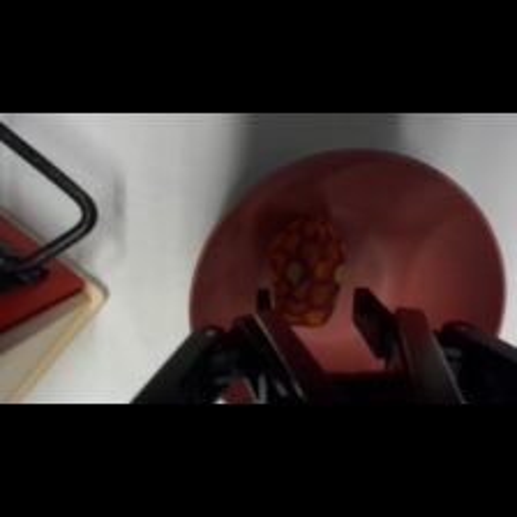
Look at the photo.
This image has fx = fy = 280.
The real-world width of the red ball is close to four centimetres.
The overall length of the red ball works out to six centimetres.
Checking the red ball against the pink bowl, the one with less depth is the red ball.
